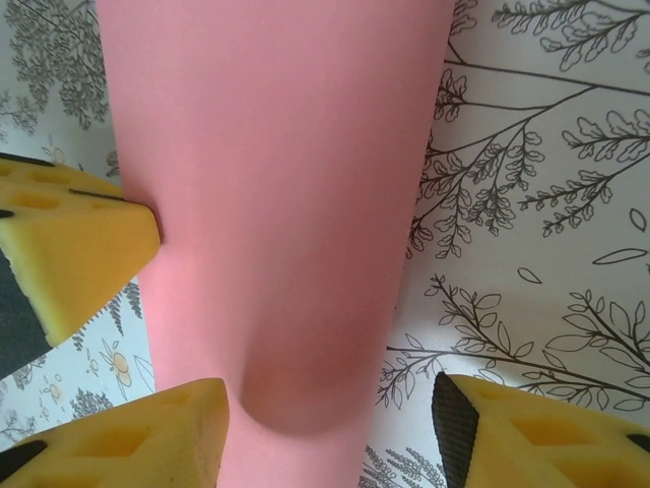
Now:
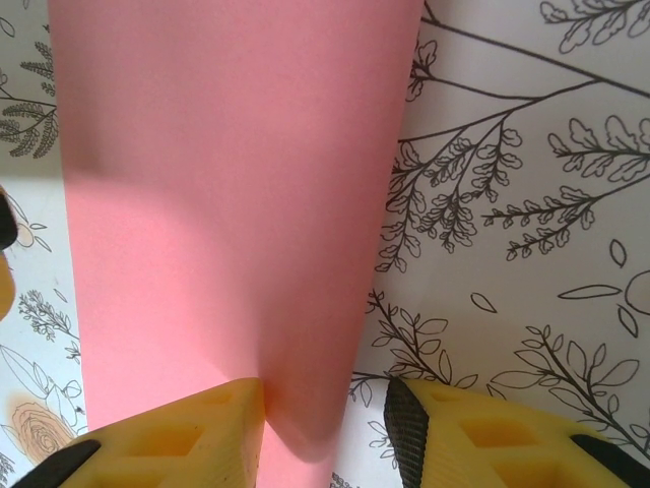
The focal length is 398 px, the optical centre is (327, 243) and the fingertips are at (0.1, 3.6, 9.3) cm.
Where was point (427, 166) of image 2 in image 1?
[468, 168]
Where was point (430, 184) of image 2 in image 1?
[472, 182]
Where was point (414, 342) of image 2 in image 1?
[474, 317]
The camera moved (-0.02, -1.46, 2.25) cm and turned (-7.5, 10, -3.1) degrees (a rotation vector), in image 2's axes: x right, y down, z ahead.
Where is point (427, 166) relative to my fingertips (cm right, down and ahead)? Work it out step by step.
Match in image 1: (468, 168)
Lens distortion: small
Without the rotation = (468, 168) rotated by (7.5, -10, 3.1) degrees = (402, 123)
Disparity in y = 123 - 166 = -43 px
Pixels from centre = 123 - 243 = -120 px
Depth = (focal length * move down - pixels from centre * move ahead) / disparity = (398 * (-1.46) - (-120) * 2.25) / (-43) = (-581.08 - (-270)) / (-43) = -311.08 / (-43) = 7.2 cm
Right of the camera = (x - centre x) * depth / focal length = (427 - 327) * 7.2 / 398 = 1.8 cm
Down from the camera = (y - centre y) * depth / focal length = (166 - 243) * 7.2 / 398 = -1.4 cm
Offset = (right, down, depth) - fingertips = (1.8, -1.4, 7.2) - (0.1, 3.6, 9.3) = (1.7, -5.0, -2.1) cm
Between the fingers? no
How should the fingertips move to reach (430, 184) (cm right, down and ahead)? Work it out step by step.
Match in image 1: (472, 182)
Lens distortion: small
Without the rotation = (472, 182) rotated by (7.5, -10, 3.1) degrees = (404, 137)
Disparity in y = 137 - 184 = -47 px
Pixels from centre = 137 - 243 = -106 px
Depth = (focal length * move down - pixels from centre * move ahead) / disparity = (398 * (-1.46) - (-106) * 2.25) / (-47) = (-581.08 - (-238.5)) / (-47) = -342.58 / (-47) = 7.3 cm
Right of the camera = (x - centre x) * depth / focal length = (430 - 327) * 7.3 / 398 = 1.9 cm
Down from the camera = (y - centre y) * depth / focal length = (184 - 243) * 7.3 / 398 = -1.1 cm
Offset = (right, down, depth) - fingertips = (1.9, -1.1, 7.3) - (0.1, 3.6, 9.3) = (1.8, -4.7, -2.0) cm
Between the fingers? no
